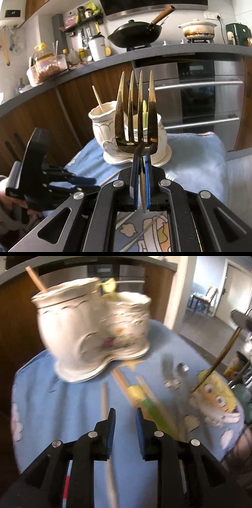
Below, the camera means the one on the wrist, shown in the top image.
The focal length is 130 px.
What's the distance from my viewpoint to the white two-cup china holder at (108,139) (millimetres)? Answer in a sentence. Along the camera's viewing axis, the white two-cup china holder at (108,139) is 287 millimetres out.
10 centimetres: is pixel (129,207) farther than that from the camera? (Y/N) N
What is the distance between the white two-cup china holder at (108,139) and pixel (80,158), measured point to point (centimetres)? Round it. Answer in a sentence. Taking depth into account, the white two-cup china holder at (108,139) and pixel (80,158) are 18 centimetres apart.
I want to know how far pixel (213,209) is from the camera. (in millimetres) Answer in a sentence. Seen from the camera, pixel (213,209) lies at a depth of 47 millimetres.
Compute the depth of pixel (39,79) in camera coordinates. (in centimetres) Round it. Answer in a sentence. The z-distance from the camera to pixel (39,79) is 54 centimetres.
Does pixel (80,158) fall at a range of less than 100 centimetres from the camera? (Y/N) Y
